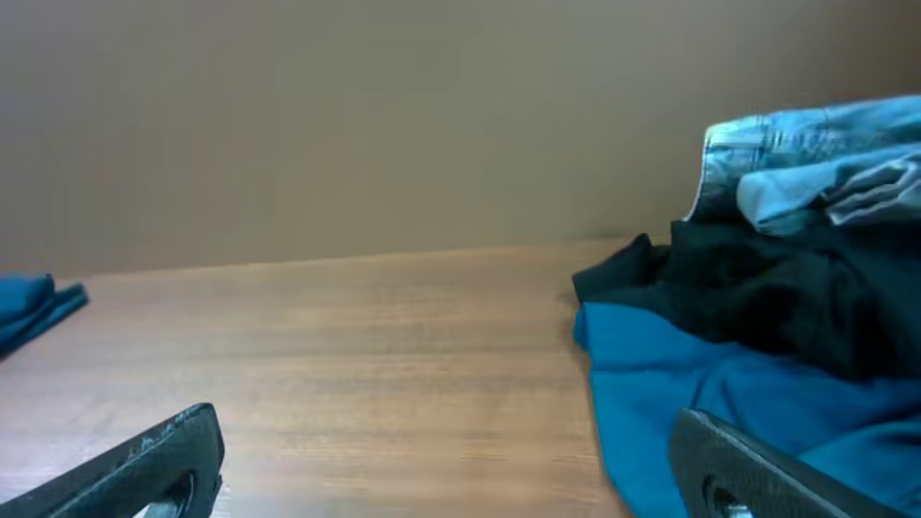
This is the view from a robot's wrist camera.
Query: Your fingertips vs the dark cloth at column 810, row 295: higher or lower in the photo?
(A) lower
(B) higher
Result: A
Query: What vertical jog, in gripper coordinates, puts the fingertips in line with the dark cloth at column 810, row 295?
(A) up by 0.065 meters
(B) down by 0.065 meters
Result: B
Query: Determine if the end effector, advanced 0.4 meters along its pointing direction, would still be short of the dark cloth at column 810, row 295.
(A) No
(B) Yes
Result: A
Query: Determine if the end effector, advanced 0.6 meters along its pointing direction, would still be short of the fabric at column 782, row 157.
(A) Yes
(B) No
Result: B
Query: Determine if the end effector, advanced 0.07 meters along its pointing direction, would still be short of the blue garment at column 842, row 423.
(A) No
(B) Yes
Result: B
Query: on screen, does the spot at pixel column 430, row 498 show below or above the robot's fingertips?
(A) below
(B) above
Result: A
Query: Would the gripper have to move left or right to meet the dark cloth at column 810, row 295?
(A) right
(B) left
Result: A
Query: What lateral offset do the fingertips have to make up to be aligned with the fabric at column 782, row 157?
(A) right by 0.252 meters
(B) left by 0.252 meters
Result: A
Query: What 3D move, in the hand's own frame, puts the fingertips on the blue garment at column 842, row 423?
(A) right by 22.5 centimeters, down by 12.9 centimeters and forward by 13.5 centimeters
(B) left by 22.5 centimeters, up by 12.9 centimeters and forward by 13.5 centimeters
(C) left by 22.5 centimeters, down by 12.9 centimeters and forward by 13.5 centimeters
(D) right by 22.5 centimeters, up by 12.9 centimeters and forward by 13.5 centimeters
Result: A
